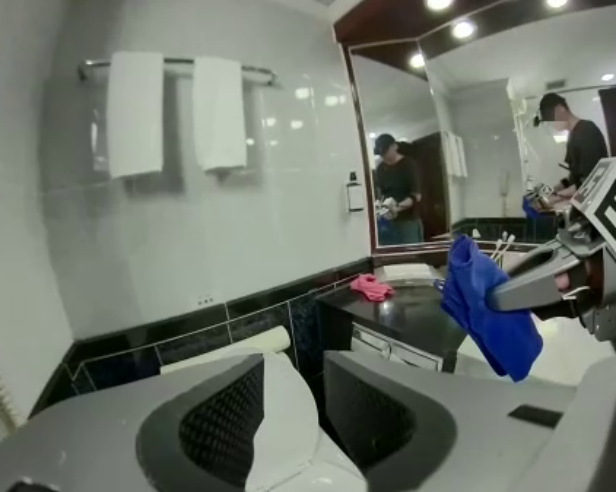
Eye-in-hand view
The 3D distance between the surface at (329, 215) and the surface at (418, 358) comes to 58.8 cm.
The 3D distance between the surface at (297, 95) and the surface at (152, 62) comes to 51.9 cm.
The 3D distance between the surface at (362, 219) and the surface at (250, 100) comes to 67.3 cm.
